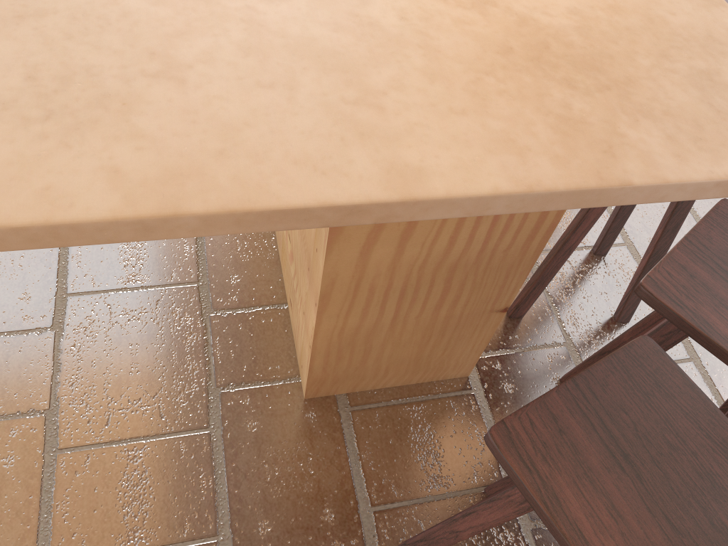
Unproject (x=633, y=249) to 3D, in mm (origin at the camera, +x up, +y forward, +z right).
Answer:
(94, 2478, 1060)

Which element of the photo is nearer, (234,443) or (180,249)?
(234,443)

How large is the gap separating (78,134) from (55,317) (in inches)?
56.6

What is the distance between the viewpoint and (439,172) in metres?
0.75

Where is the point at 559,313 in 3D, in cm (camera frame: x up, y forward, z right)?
(-14, 224, 70)

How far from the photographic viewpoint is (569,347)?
2156mm

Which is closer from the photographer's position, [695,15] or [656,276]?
[695,15]

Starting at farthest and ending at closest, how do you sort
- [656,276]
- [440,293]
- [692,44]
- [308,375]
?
[308,375] > [440,293] > [656,276] > [692,44]

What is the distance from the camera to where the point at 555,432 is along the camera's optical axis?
39.8 inches

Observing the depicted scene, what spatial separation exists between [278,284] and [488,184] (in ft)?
4.84

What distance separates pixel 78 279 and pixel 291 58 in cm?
150

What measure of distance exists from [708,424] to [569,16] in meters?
0.71

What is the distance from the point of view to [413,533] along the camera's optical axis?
1718 mm

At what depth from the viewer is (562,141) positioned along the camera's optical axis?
81 centimetres

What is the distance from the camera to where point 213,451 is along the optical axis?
1.78 metres

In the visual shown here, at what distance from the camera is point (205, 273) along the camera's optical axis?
213 centimetres

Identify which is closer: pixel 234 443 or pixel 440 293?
pixel 440 293

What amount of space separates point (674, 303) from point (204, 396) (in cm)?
129

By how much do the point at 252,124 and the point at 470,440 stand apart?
142cm

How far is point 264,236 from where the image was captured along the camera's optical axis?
2259 millimetres

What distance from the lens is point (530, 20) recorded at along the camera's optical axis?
38.5 inches

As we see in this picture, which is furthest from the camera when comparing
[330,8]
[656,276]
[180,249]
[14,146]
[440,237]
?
[180,249]

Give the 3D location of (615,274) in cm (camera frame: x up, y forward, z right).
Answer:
(0, 239, 95)
